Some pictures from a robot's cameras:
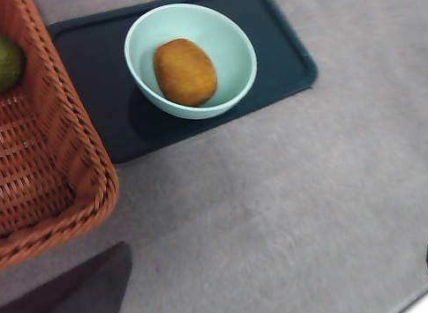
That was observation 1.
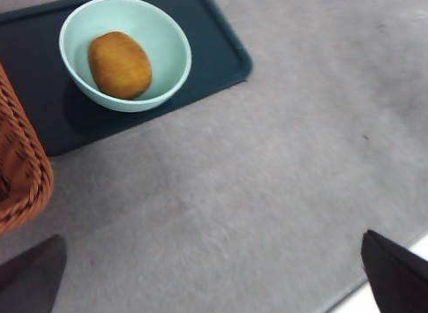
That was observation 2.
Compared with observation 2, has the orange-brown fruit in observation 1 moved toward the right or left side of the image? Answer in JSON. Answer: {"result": "right"}
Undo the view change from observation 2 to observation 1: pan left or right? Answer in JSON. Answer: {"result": "right"}
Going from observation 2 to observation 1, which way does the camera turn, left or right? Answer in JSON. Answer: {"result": "left"}
